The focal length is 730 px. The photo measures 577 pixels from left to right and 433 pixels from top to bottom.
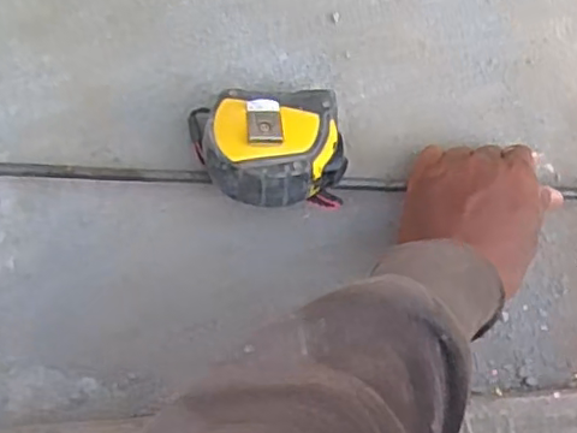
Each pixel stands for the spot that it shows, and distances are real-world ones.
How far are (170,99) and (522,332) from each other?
267mm

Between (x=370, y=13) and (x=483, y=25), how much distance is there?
0.08m

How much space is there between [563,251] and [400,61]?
16.2cm

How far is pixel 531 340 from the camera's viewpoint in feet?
1.52

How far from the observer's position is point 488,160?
405 mm

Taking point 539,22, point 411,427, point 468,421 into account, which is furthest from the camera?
point 539,22

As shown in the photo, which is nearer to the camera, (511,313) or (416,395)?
(416,395)

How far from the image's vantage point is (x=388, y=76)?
0.46 metres

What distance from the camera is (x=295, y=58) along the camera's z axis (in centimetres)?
45.8

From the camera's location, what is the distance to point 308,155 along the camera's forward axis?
0.40 meters

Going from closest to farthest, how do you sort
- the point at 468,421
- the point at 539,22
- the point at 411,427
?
the point at 411,427 → the point at 468,421 → the point at 539,22

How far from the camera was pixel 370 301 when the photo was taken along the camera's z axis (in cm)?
31.2

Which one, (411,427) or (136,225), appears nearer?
(411,427)

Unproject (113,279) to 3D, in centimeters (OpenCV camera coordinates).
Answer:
(-10.4, 3.8, 43.6)

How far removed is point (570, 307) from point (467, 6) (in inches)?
8.17

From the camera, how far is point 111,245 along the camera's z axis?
0.44 meters

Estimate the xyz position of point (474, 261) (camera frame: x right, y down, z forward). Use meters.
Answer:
(0.092, 0.022, 0.360)

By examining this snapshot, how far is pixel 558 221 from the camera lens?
0.47 m

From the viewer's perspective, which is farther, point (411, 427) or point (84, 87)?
point (84, 87)

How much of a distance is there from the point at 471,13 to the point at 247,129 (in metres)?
0.18

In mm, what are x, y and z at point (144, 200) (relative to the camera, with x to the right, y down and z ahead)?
(-86, -10, 437)

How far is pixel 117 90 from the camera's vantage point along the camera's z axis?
44.3 cm

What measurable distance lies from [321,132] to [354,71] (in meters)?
0.07
